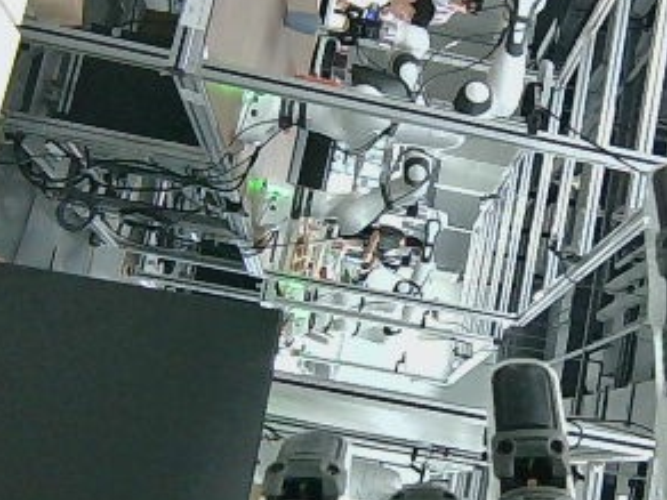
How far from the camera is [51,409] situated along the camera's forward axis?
68.4 cm

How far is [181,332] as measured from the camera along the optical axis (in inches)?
27.05

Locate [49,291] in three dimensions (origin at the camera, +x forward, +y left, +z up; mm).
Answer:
(698, 178, -27)

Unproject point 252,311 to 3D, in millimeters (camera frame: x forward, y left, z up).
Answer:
(689, 51, -40)

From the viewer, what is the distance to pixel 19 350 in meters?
0.692

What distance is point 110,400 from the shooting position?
0.682 meters

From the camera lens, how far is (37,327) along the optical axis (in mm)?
694

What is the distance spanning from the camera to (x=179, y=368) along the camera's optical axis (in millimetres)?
683

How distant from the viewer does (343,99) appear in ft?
7.699

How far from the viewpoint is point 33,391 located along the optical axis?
686 millimetres

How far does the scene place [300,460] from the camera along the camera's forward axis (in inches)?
8.28
